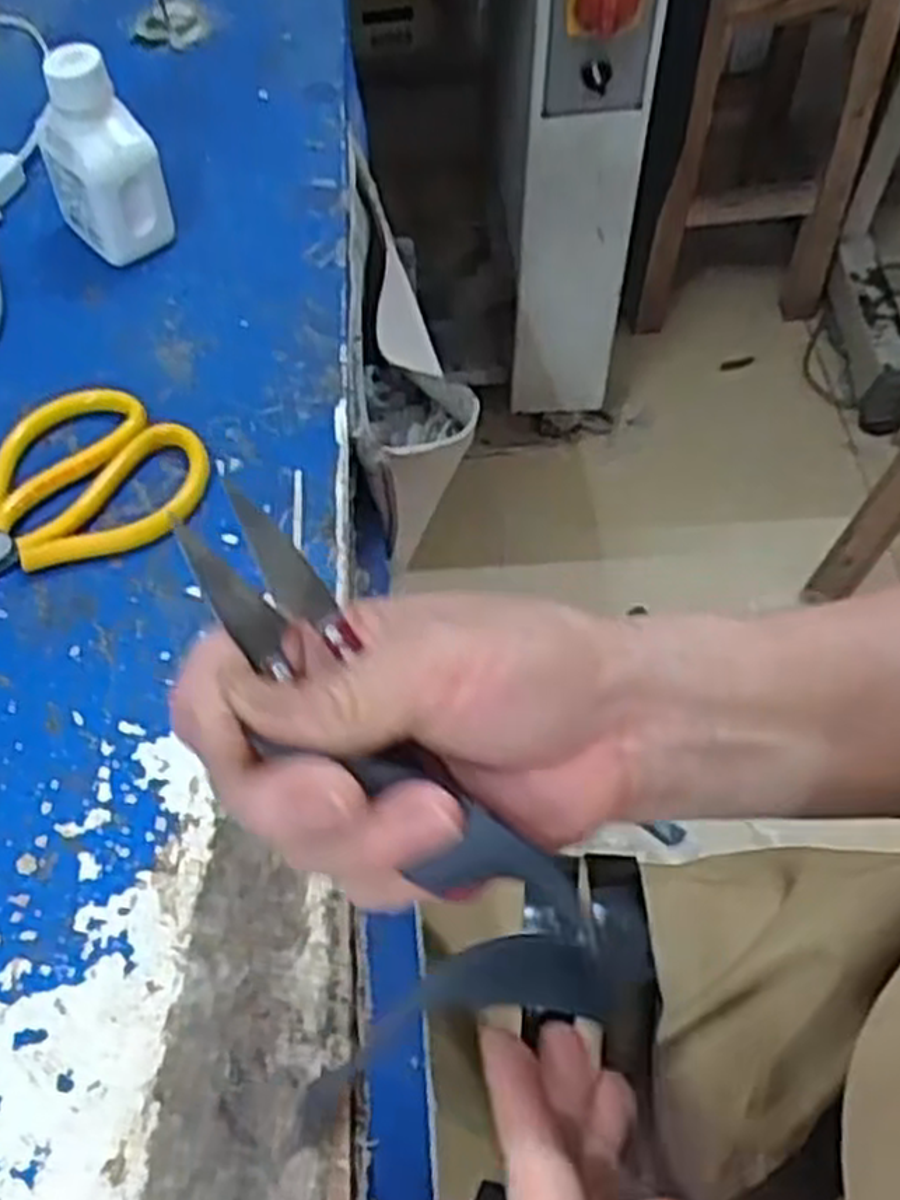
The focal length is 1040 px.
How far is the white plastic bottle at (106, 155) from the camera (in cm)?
54.8
